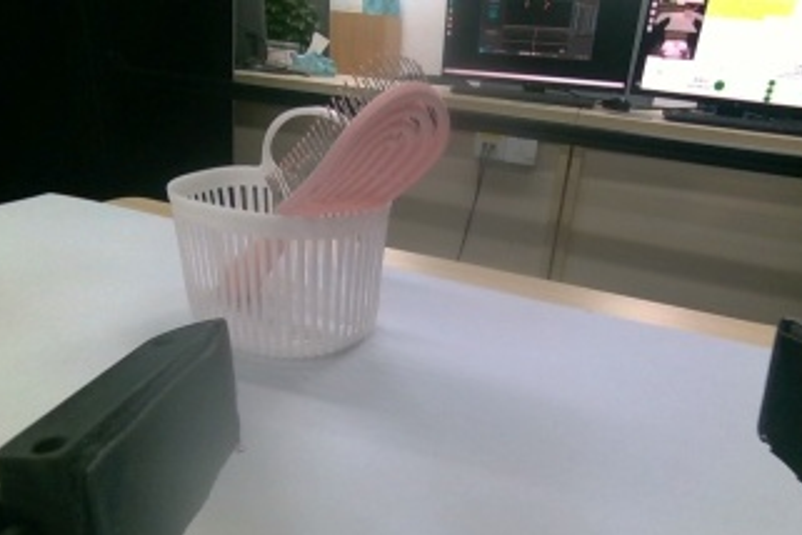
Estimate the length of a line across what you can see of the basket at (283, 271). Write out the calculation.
Actual size ~ 12.1 cm
Edge pixels: (181, 253), (382, 275)
Apparent size = sqrt((382 - 181)**2 + (275 - 253)**2) = 202 px
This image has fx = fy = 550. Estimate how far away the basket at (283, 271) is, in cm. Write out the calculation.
Distance = focal length * actual size / apparent size = 550 * 12.1 / 202 = 32.9 cm
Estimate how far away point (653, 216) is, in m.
1.437
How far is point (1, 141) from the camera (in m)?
1.260
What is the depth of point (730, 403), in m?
0.324
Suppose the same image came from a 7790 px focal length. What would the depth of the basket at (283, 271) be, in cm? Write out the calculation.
Distance = focal length * actual size / apparent size = 7790 * 12.1 / 202 = 466.6 cm
